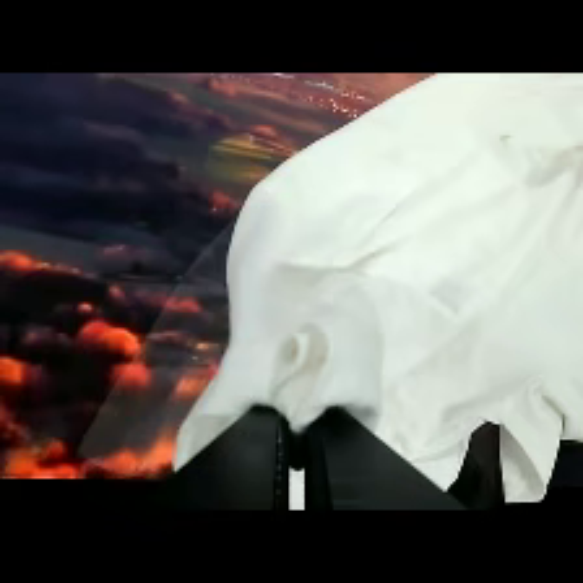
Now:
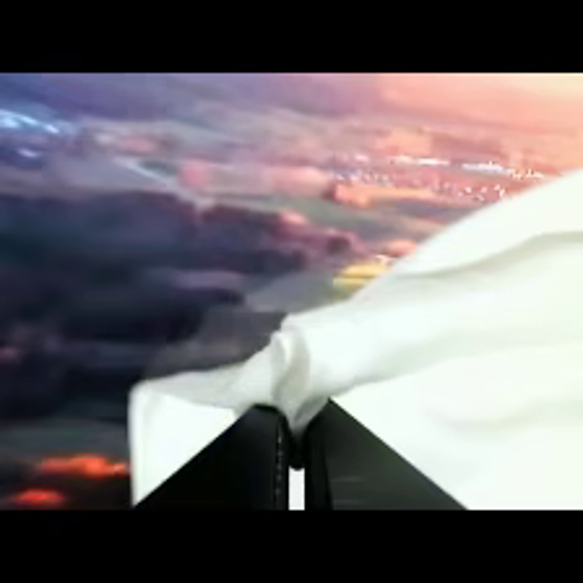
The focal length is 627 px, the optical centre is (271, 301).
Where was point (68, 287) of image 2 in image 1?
out of view
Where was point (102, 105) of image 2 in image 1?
out of view
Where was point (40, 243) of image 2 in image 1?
out of view
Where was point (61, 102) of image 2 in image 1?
out of view
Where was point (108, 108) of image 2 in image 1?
out of view
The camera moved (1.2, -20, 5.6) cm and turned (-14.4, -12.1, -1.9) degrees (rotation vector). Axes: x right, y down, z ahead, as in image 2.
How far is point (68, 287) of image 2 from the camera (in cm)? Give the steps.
Same point in image 1: out of view, so can't triangulate
Estimated depth ≈ 29.9 cm
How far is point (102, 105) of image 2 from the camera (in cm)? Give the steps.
Same point in image 1: out of view, so can't triangulate
Estimated depth ≈ 31.0 cm
